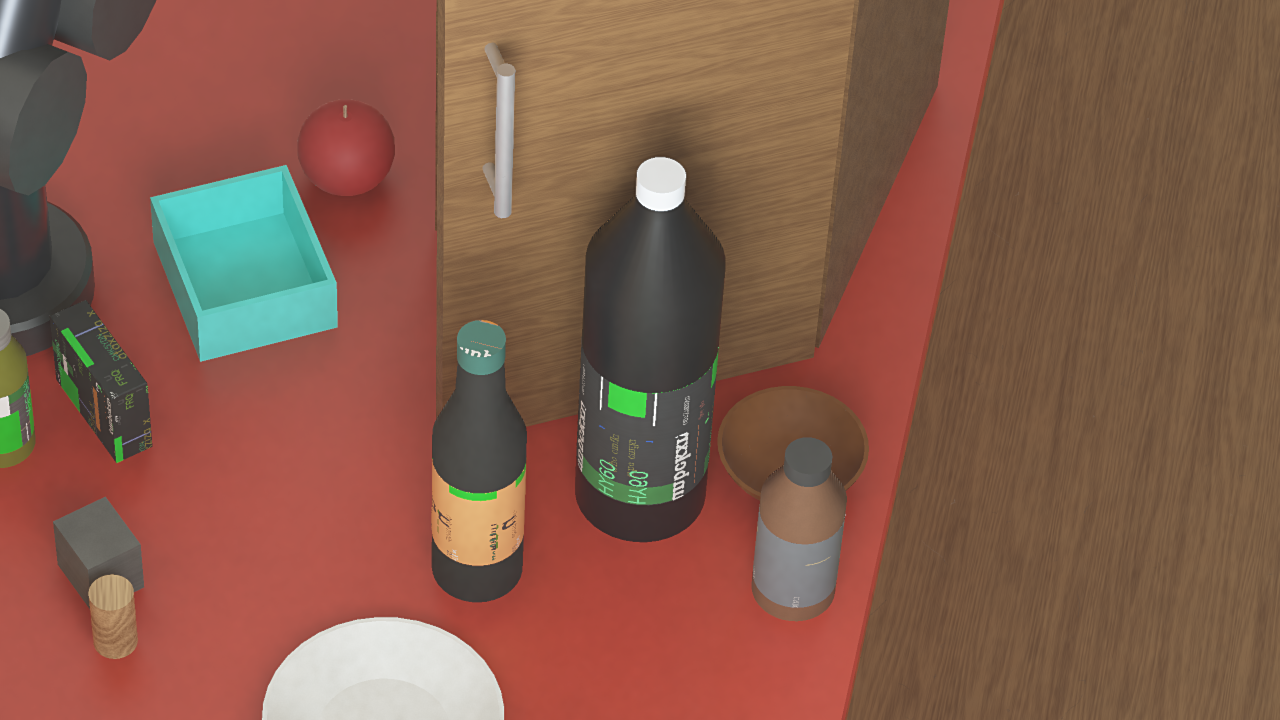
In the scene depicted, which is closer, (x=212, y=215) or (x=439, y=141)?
(x=439, y=141)

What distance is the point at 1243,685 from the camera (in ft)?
12.046

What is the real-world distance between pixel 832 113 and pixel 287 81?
0.512 metres

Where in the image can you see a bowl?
(783, 421)

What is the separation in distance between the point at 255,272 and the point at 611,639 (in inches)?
15.53

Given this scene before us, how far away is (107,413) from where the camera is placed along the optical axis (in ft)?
8.909

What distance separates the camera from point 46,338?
9.173 ft

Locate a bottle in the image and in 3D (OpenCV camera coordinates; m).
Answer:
[648, 362], at (0.005, 0.002, 2.581)

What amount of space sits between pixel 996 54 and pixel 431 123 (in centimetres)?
131.9

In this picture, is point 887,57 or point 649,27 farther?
point 887,57

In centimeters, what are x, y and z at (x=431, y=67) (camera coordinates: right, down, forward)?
(-15.2, -21.3, 299.6)

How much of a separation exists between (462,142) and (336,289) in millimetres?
291

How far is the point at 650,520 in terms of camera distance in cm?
270.5

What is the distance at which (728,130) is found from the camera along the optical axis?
261.8 centimetres

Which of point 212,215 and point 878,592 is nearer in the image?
point 212,215

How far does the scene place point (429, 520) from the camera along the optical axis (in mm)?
2727

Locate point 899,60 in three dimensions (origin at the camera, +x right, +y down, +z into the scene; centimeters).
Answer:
(17.7, -20.4, 280.3)

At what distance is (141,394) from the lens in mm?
2711

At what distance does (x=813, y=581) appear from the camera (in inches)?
104.57
